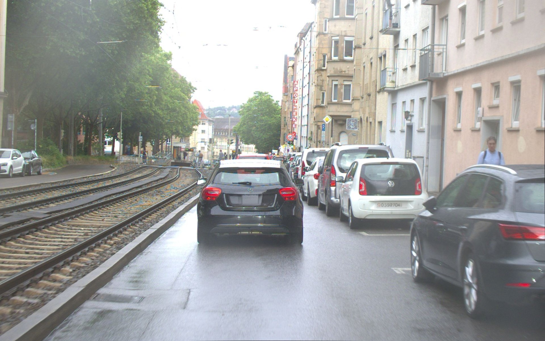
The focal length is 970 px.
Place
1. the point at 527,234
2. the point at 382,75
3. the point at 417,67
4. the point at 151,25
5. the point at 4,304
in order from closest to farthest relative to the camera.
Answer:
the point at 527,234, the point at 4,304, the point at 417,67, the point at 382,75, the point at 151,25

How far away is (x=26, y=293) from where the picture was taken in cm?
1039

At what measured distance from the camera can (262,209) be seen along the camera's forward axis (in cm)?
1537

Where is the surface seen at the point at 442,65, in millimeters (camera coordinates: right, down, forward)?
(6366, -3732, 36113)

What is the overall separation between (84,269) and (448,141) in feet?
82.1

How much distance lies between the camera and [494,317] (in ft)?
28.4

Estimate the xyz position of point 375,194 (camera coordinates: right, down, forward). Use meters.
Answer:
(2.12, 0.56, 19.76)

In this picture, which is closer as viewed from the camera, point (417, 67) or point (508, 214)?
point (508, 214)

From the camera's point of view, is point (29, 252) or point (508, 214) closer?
point (508, 214)

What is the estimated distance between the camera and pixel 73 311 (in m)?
8.92

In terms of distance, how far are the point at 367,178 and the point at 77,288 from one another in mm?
10457

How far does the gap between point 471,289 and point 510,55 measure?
17.9 metres

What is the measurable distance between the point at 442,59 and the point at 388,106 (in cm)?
1559

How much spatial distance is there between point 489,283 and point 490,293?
102mm

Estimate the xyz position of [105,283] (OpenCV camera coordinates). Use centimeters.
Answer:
(-182, 127, 1068)

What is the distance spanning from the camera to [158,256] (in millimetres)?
14128

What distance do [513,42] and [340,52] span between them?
173ft

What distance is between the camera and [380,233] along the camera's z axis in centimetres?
1957

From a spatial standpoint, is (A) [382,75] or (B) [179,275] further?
(A) [382,75]

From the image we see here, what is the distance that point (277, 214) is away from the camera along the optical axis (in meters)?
15.4

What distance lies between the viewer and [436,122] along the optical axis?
3658 centimetres

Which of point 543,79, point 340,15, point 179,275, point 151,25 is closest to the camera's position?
point 179,275

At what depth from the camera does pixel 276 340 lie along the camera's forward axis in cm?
792
